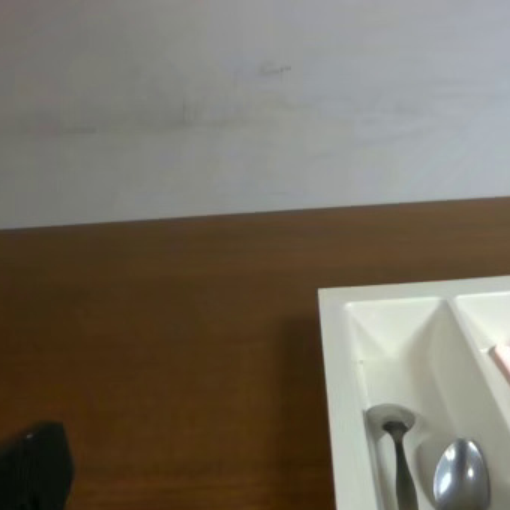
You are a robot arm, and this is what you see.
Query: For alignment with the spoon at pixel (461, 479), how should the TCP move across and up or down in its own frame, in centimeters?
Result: 8 centimeters to the right, then 14 centimeters down.
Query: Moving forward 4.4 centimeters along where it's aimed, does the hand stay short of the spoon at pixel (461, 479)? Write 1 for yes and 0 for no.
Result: 1
